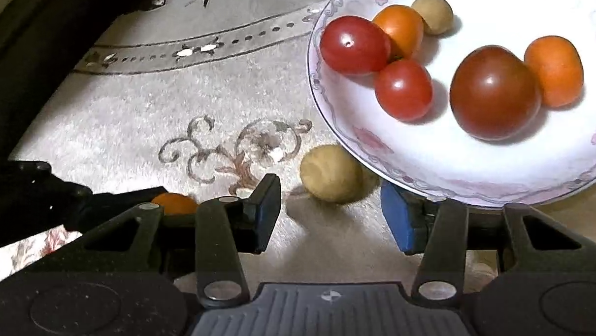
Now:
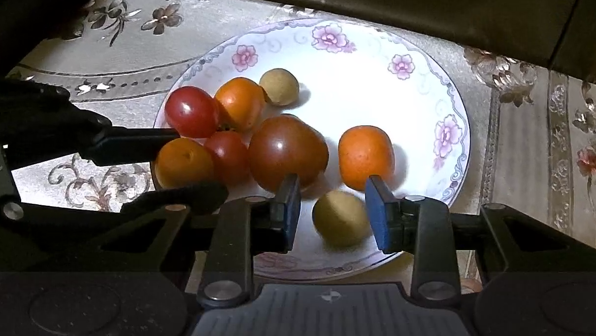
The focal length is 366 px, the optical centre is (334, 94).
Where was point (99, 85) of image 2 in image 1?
[204, 46]
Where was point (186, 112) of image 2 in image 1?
[351, 45]
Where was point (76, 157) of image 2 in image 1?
[192, 126]
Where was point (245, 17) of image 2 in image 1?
out of view
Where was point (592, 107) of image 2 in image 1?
out of view
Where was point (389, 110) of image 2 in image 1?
[546, 27]
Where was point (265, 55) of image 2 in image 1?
out of view
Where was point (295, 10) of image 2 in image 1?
out of view
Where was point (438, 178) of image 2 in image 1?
out of view
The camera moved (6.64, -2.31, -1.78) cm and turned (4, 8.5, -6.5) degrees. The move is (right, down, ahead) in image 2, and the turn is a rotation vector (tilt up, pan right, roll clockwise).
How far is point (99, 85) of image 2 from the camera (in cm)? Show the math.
Match in image 1: (204, 46)
Lens distortion: too large to triangulate
Depth by eye: about 25.8 cm
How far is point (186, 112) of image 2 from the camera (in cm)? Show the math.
Match in image 1: (351, 45)
Lens distortion: too large to triangulate
Depth by eye: about 18.8 cm
